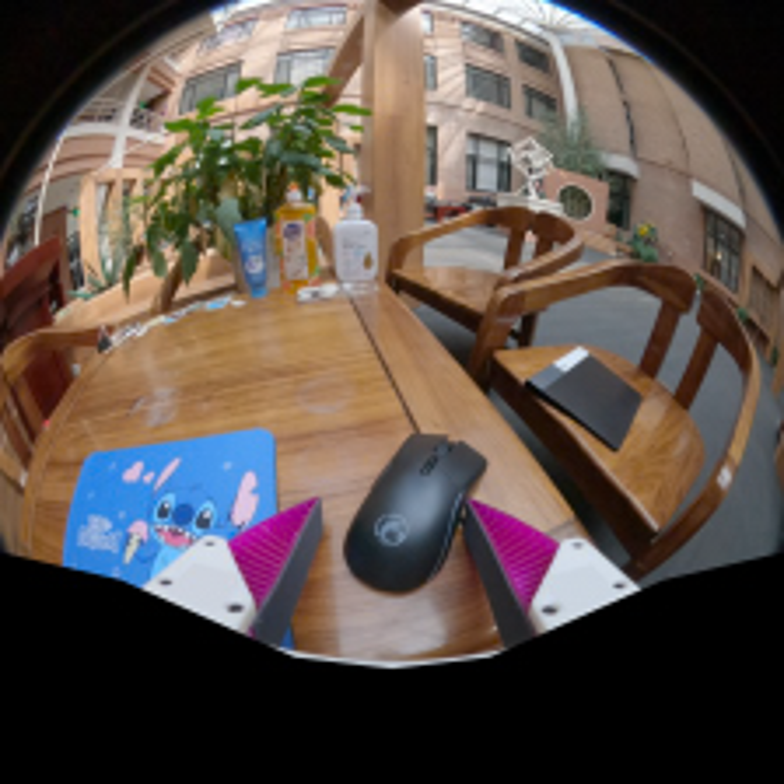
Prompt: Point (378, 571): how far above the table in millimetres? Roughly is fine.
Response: 17

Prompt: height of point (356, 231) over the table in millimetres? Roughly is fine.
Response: 110

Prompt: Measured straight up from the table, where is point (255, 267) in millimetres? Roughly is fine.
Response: 61

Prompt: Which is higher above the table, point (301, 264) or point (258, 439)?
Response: point (301, 264)

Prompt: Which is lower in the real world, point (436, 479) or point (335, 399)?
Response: point (335, 399)

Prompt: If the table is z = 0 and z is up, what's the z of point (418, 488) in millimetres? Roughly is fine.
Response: 37

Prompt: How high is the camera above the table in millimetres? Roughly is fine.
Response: 188

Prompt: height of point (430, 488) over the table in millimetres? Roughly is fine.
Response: 37

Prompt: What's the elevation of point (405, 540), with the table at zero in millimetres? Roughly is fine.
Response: 30

